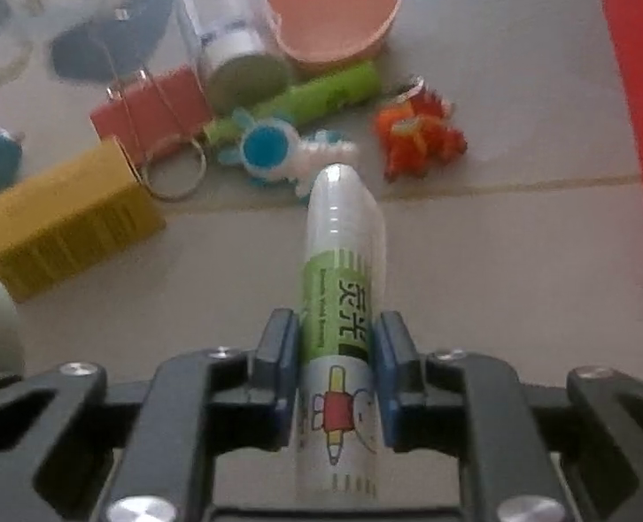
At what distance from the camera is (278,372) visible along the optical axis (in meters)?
0.10

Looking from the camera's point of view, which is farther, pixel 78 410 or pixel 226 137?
pixel 226 137

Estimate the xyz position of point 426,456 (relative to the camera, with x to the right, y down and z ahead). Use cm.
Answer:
(3.0, 5.8, 18.8)

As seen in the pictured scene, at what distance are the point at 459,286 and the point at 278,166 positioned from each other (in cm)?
8.1

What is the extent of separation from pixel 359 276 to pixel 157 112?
16.7 cm

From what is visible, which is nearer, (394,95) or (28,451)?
(28,451)

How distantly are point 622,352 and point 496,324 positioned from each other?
0.147 ft

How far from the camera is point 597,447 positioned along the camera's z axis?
0.08 meters

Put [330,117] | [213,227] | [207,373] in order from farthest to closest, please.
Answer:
[330,117] > [213,227] > [207,373]

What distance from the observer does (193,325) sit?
0.23 m

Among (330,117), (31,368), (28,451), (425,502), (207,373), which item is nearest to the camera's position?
(28,451)

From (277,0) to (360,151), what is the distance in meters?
0.10

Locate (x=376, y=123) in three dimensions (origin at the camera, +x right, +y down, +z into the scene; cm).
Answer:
(2.2, -5.5, 26.2)

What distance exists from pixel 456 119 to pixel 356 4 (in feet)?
0.25

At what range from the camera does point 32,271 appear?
0.23 m

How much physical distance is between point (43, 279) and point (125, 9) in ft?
0.60

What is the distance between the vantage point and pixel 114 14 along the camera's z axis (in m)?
0.34

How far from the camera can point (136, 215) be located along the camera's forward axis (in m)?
0.24

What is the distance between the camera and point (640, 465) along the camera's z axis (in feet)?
0.21

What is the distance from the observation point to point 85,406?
3.21 inches

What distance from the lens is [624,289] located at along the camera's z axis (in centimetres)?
21.9

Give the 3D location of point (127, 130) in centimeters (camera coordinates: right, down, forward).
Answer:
(-8.2, -5.3, 26.7)

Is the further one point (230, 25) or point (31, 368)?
point (230, 25)
